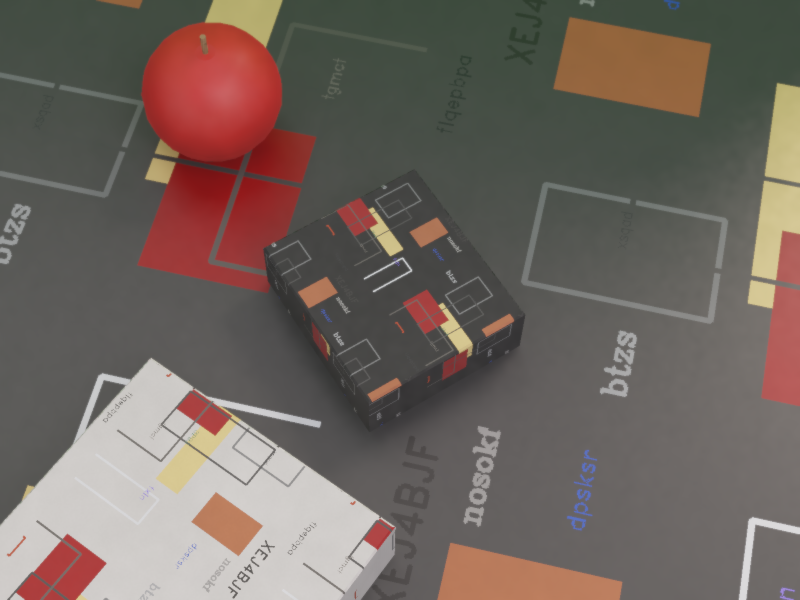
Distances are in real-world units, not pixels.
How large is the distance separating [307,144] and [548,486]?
0.192m

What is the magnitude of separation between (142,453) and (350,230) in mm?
127

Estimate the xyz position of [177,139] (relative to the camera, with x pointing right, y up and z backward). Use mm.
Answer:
(-95, 68, -607)

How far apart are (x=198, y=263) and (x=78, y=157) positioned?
79 millimetres

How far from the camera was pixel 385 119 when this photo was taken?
65.1 centimetres

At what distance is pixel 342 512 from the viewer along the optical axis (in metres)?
0.526

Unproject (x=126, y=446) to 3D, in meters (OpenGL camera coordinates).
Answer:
(-0.103, -0.055, -0.538)

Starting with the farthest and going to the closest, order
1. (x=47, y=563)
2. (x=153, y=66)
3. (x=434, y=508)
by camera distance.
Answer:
(x=153, y=66) > (x=434, y=508) > (x=47, y=563)

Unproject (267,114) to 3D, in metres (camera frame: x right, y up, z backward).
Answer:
(-0.057, 0.080, -0.611)

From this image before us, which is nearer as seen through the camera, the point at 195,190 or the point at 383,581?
the point at 383,581

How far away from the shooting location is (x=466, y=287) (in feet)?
1.891

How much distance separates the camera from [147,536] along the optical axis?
52.1cm

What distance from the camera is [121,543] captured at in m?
0.520

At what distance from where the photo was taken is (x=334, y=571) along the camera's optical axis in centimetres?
51.6

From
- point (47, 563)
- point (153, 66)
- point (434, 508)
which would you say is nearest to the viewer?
point (47, 563)

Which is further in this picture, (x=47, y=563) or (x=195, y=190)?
(x=195, y=190)

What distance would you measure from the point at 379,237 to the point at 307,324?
47 mm

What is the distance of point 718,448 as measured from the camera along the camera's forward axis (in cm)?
57.6

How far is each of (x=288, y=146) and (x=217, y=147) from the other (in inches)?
1.79

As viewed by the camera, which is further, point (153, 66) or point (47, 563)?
point (153, 66)

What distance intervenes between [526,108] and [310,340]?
0.510ft

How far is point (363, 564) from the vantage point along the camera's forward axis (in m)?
0.517

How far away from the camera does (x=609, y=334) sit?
1.968 feet
